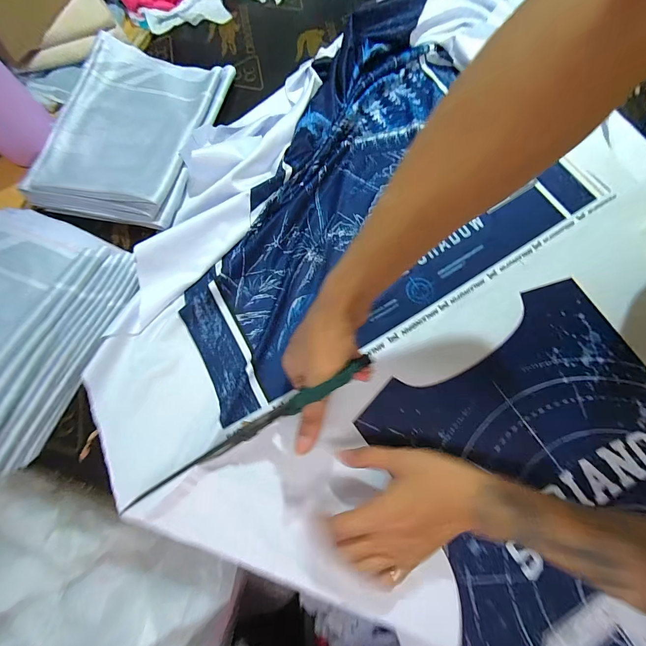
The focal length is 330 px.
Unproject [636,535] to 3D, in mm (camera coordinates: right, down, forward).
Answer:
(232, 157, 243)

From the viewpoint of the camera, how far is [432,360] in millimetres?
408

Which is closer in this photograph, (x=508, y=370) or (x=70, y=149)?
(x=508, y=370)

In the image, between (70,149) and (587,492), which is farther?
(70,149)

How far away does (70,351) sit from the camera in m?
0.383

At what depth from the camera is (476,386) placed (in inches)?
15.92

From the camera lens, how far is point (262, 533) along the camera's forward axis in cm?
35.5

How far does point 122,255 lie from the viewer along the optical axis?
423 mm

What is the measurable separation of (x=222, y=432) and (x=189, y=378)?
0.269 ft

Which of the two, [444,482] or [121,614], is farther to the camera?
[121,614]

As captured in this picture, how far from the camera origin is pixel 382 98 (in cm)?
52.8

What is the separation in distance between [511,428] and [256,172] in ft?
1.550

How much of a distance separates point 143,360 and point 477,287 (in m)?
0.439

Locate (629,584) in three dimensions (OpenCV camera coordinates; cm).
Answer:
(21.8, 18.6, 23.4)

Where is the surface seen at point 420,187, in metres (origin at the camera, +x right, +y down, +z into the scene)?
(0.066, -0.093, 0.225)

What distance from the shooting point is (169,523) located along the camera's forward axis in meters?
0.362

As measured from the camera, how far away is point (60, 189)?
44.6cm

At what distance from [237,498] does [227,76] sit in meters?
0.613

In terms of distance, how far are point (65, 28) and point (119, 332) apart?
18.16 inches

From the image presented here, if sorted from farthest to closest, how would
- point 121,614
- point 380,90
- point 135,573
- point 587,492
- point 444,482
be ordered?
1. point 380,90
2. point 135,573
3. point 121,614
4. point 587,492
5. point 444,482

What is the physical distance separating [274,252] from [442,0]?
509mm

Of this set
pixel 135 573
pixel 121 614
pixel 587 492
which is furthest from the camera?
pixel 135 573

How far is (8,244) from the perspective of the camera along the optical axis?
1.325 ft
